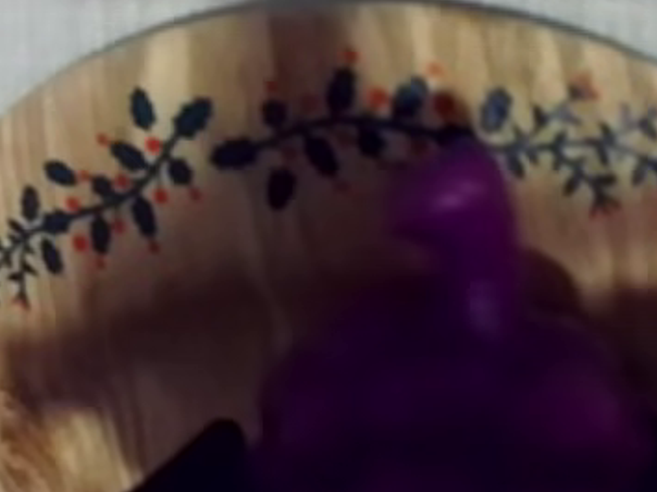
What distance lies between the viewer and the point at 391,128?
0.384 feet

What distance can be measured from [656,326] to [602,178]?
0.029 m

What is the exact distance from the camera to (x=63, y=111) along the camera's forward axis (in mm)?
129

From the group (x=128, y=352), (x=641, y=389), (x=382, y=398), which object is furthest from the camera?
(x=128, y=352)

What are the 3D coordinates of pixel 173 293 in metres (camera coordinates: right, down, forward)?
(-0.030, 0.009, 0.137)

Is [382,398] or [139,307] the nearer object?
[382,398]

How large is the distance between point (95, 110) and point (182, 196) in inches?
0.93

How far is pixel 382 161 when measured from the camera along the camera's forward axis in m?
0.119

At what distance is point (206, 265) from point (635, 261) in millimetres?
77

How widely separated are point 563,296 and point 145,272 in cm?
7.8

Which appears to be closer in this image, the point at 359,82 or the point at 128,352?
the point at 359,82

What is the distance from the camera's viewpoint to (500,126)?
0.369 feet

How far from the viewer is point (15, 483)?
0.166 m

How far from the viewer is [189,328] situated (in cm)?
14.0

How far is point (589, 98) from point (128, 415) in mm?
114

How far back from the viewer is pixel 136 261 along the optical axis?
136mm

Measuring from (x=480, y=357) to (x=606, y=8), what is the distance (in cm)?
6.3

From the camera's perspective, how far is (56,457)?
0.161m

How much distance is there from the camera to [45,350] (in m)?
0.149

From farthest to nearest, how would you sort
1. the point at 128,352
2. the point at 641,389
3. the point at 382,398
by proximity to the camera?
the point at 128,352 → the point at 641,389 → the point at 382,398

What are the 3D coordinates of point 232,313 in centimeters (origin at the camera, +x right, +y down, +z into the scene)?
(-1.8, 1.3, 13.7)

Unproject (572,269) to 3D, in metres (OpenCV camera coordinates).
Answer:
(0.041, 0.004, 0.118)
